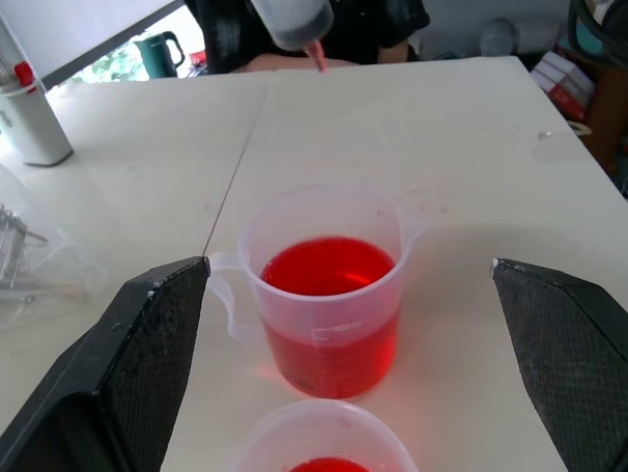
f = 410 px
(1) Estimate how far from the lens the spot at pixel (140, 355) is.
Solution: From the viewpoint of this photo, the spot at pixel (140, 355) is 6 cm away.
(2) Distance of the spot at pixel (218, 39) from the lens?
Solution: The depth of the spot at pixel (218, 39) is 85 cm.
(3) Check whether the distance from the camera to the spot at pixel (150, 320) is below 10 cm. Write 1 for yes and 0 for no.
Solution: 1
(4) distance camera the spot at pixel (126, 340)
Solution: The spot at pixel (126, 340) sits 6 cm from the camera.
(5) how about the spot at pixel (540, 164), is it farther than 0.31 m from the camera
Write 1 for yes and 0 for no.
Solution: 1
